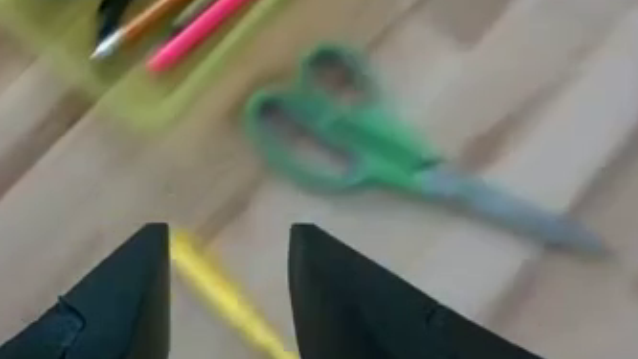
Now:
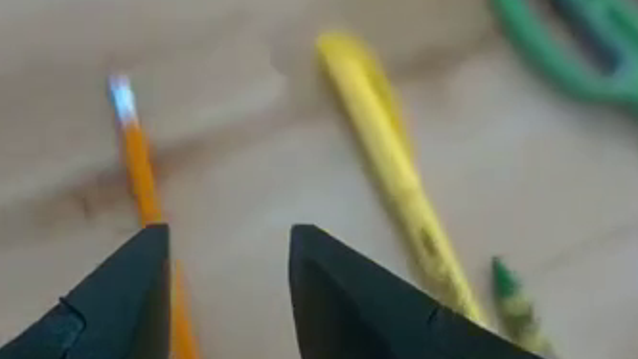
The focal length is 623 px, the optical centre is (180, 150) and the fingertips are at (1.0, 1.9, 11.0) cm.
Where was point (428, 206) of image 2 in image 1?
[258, 328]
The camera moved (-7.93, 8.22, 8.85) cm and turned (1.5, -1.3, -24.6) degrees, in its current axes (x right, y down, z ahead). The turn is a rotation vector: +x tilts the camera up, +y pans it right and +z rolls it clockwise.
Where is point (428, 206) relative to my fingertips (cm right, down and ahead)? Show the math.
Same point in image 1: (258, 328)
Lens distortion: small
Corrected for the turn = (258, 328) rotated by (-1.5, 1.3, 24.6) degrees = (187, 365)
Disparity in x = 187 − 428 = -241 px
Pixels from centre = 187 − 180 = 7 px
Depth = (focal length × move right − pixels from centre × move ahead) ÷ disparity = (623 × (-7.93) − 7 × 8.85) ÷ (-241) = (-4940.39 − 61.95) ÷ (-241) = -5002.34 ÷ (-241) = 20.8 cm
Right of the camera = (x − centre x) × depth ÷ focal length = (428 − 180) × 20.8 ÷ 623 = 8.3 cm
Down from the camera = (y − centre y) × depth ÷ focal length = (206 − 150) × 20.8 ÷ 623 = 1.9 cm
From the fingertips = (right, down, depth) − fingertips = (8.3, 1.9, 20.8) − (1.0, 1.9, 11.0) = (7.3, 0.0, 9.8) cm
If I closed now, would that point be between the fingertips? no
